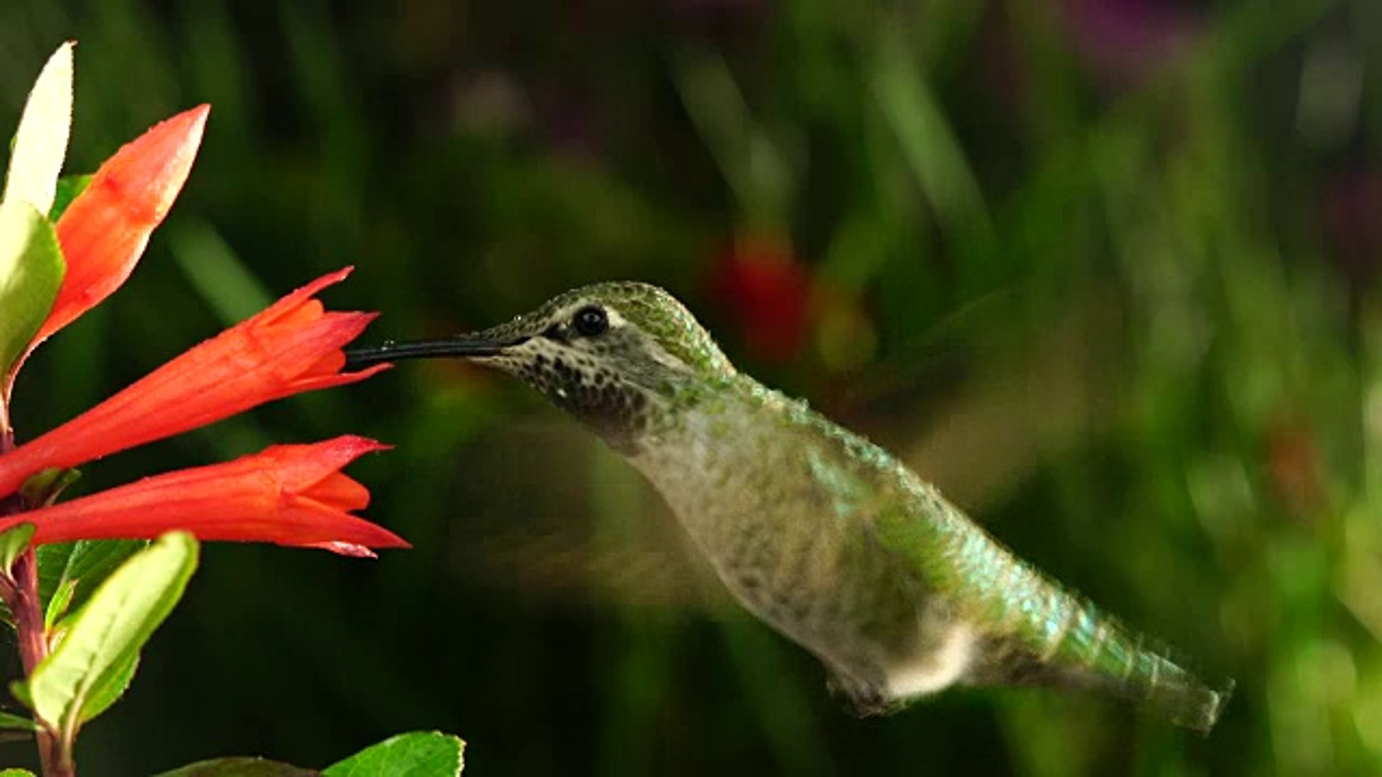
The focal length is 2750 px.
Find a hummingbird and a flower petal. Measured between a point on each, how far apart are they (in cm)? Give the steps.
Hummingbird: at (813, 516), depth ≈ 33.4 cm
Flower petal: at (122, 214), depth ≈ 25.7 cm
Difference in the image plane ≈ 7.5 cm
Depth difference = 33.4 − 25.7 = 7.7 cm
Total distance = √(difference in the image plane² + depth difference²) = √(7.5² + 7.7²) = 10.7 cm
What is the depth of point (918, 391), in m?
0.400
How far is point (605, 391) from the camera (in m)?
0.308
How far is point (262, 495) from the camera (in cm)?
25.1
